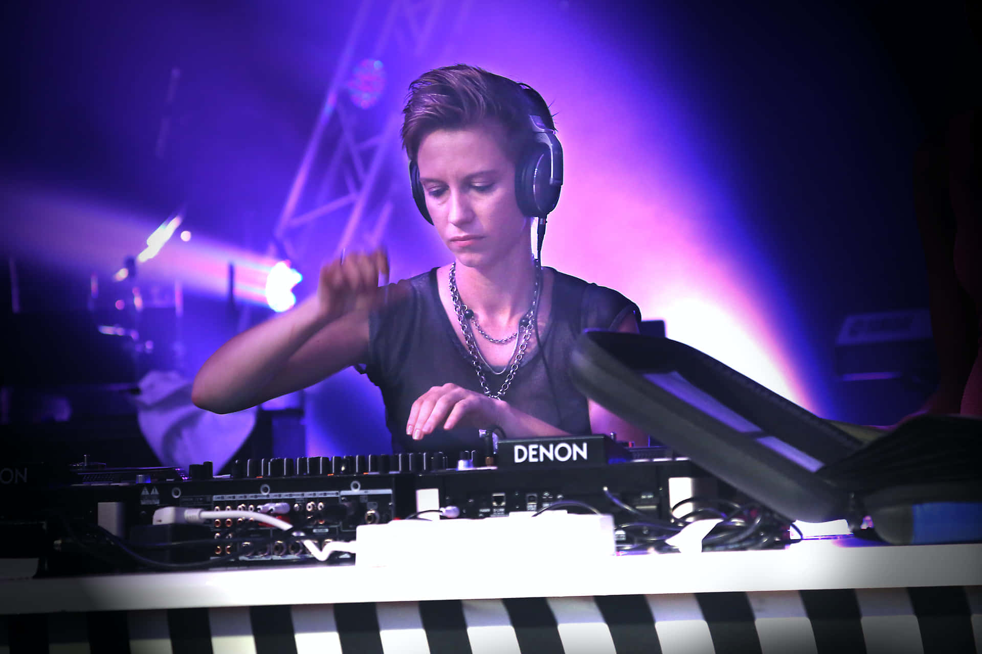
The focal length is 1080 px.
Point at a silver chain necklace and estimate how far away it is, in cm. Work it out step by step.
Location: (472, 344)
Endpoints: (454, 261), (511, 384)
Apparent span = √((511 - 454)² + (384 - 261)²) = 136 px
Physical span ≈ 16.9 cm
Distance = focal length × physical span / apparent span = 1080 × 16.9 / 136 = 134.2 cm
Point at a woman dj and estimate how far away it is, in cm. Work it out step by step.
Location: (448, 308)
Endpoints: (381, 390), (554, 132)
Apparent span = √((554 - 381)² + (390 - 132)²) = 311 px
Physical span ≈ 39.2 cm
Distance = focal length × physical span / apparent span = 1080 × 39.2 / 311 = 136.1 cm
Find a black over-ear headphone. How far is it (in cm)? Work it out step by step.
Location: (526, 169)
Endpoints: (423, 214), (561, 147)
Apparent span = √((561 - 423)² + (214 - 147)²) = 153 px
Physical span ≈ 19.2 cm
Distance = focal length × physical span / apparent span = 1080 × 19.2 / 153 = 135.5 cm
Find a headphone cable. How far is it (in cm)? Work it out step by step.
Location: (537, 337)
Endpoints: (539, 217), (557, 425)
Apparent span = √((557 - 539)² + (425 - 217)²) = 209 px
Physical span ≈ 26.4 cm
Distance = focal length × physical span / apparent span = 1080 × 26.4 / 209 = 136.4 cm
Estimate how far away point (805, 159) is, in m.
1.350
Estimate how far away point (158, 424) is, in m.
1.412
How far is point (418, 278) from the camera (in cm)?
138.8
